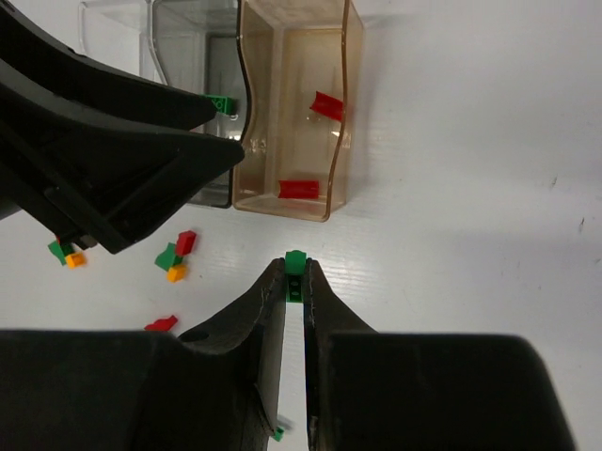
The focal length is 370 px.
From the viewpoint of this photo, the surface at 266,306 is 3.8 inches away.
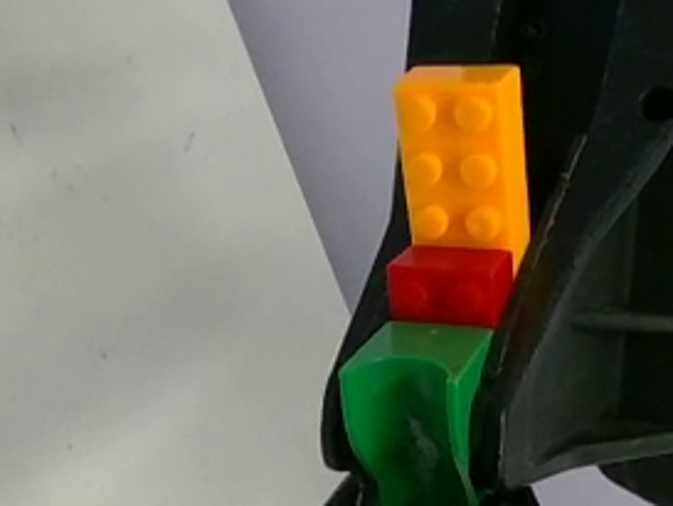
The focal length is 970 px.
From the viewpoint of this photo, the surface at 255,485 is 24.6 inches away.
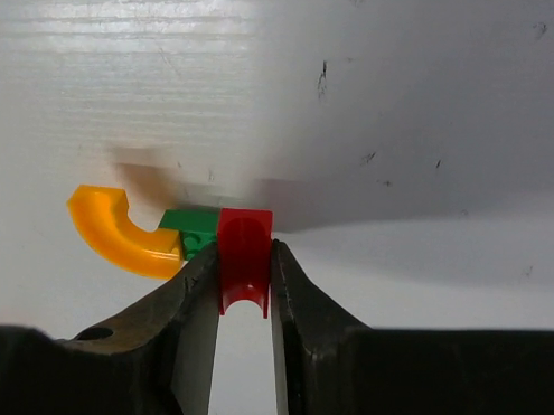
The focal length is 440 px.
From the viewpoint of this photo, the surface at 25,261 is 8.0 inches away.
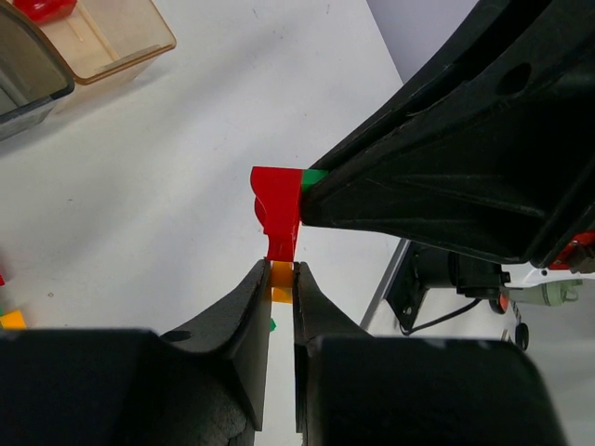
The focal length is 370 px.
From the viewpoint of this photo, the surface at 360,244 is 19.4 inches away.
